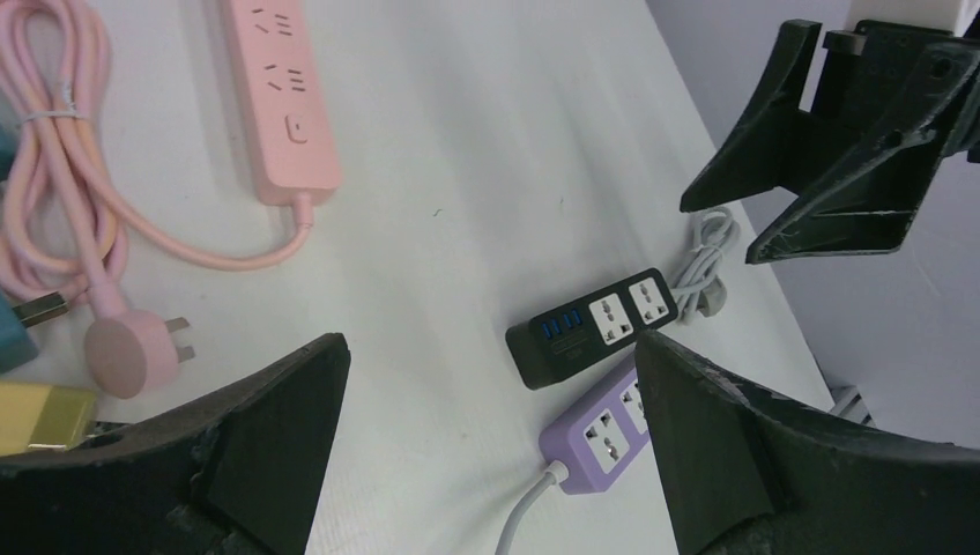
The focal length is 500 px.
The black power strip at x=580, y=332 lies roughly 224 mm from the fingertips.
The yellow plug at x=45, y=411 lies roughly 166 mm from the fingertips.
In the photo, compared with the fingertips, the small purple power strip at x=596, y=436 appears lower.
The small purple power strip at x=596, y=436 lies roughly 222 mm from the fingertips.
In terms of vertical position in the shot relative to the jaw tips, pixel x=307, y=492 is further down.
